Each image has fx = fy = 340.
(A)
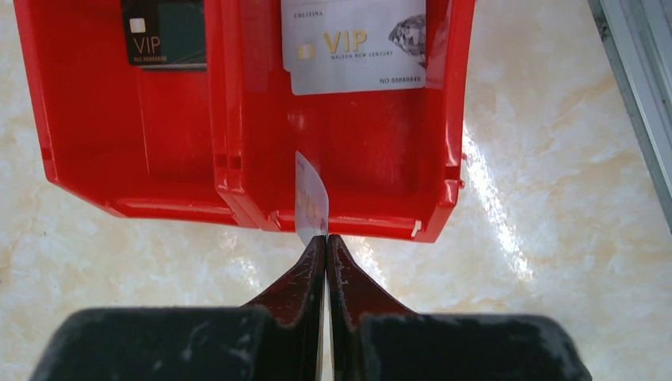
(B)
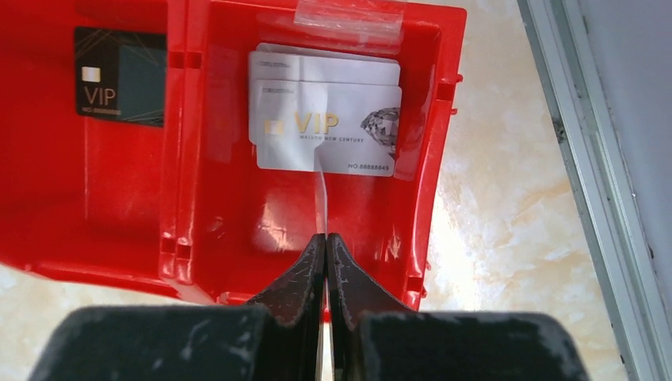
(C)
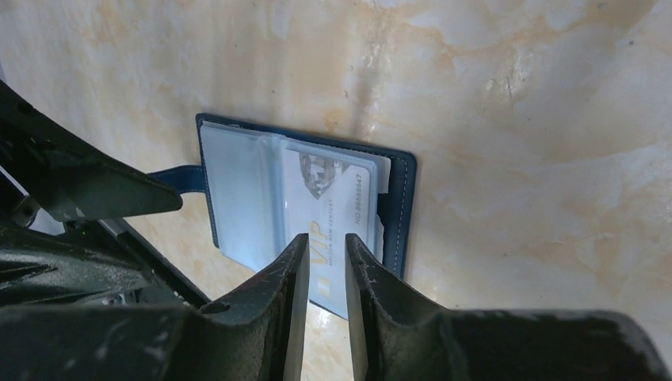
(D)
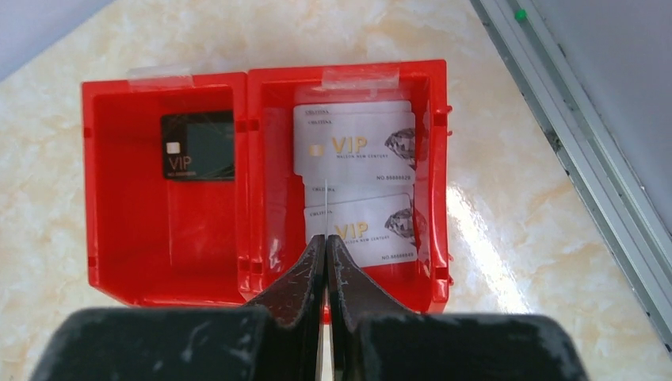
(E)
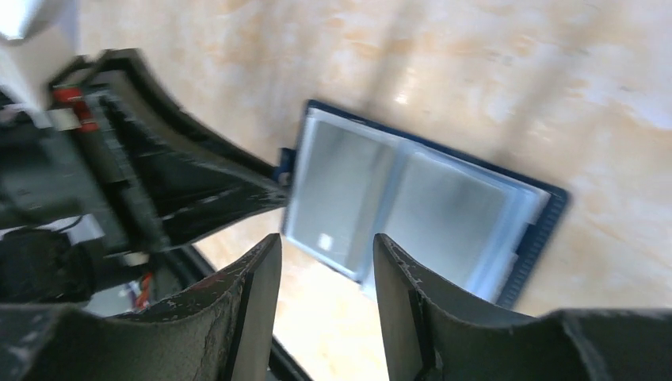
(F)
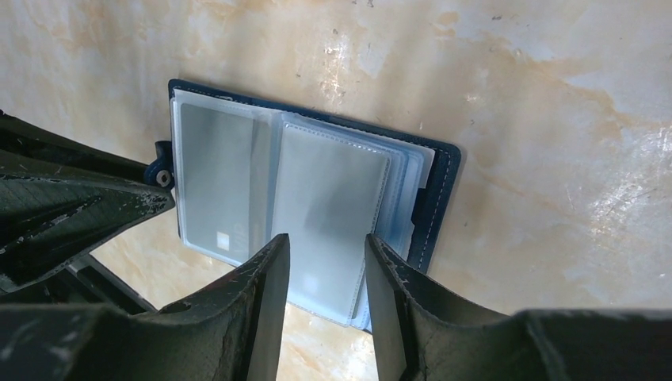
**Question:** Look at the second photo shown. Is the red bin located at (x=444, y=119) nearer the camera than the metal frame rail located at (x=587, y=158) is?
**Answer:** Yes

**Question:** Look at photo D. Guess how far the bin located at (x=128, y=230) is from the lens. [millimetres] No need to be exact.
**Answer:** 261 mm

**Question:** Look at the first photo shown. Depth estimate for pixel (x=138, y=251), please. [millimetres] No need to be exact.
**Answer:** 306 mm

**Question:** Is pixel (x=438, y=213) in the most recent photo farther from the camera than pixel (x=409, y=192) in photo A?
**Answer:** No

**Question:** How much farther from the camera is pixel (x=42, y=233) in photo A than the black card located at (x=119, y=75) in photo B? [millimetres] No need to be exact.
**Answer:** 107 mm

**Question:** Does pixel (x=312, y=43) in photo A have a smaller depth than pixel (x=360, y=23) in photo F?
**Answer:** No

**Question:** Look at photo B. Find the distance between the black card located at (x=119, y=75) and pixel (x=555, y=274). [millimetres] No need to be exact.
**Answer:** 318 mm

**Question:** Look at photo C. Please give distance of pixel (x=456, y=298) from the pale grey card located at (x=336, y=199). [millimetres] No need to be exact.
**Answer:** 72 mm

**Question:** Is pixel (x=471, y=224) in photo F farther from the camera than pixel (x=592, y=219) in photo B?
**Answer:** No

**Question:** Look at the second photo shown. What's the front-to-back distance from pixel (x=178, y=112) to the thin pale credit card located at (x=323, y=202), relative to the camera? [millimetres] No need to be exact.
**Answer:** 80 mm

